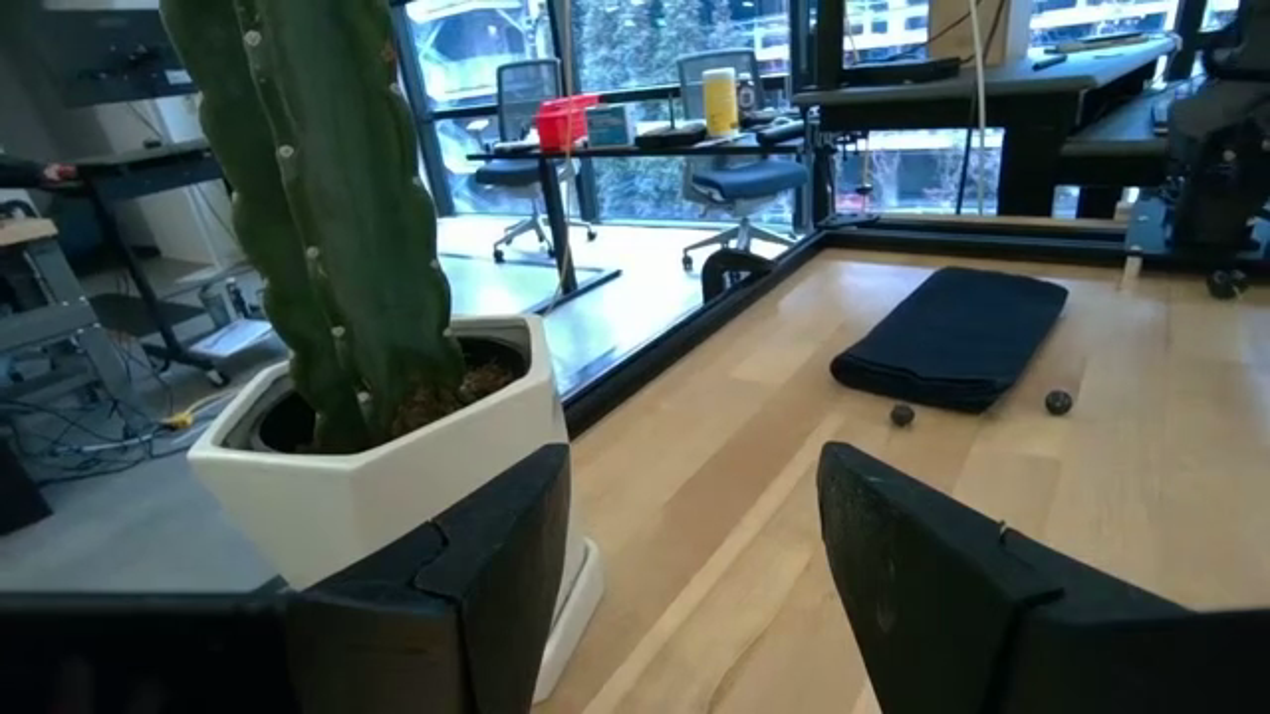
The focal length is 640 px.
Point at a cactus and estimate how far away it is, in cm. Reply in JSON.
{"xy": [288, 60], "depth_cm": 19.3}
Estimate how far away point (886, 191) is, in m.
2.94
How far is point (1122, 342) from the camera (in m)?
0.49
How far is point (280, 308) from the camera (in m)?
0.23
